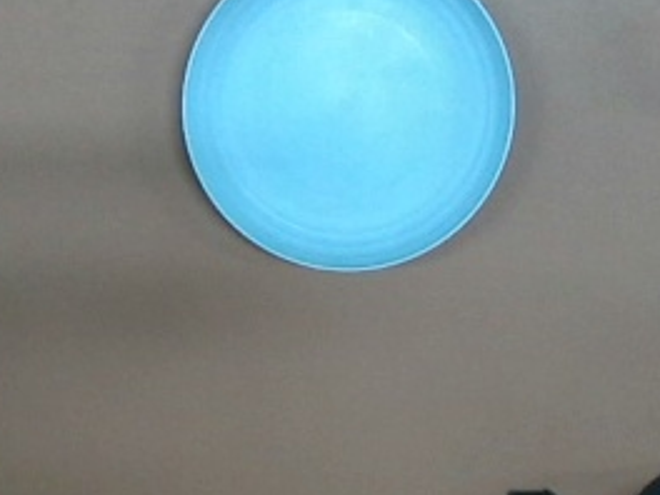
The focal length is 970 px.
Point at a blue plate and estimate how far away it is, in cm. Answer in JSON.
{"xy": [346, 88], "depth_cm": 60.3}
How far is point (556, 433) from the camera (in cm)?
63.4
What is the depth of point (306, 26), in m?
0.599
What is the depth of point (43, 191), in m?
0.615
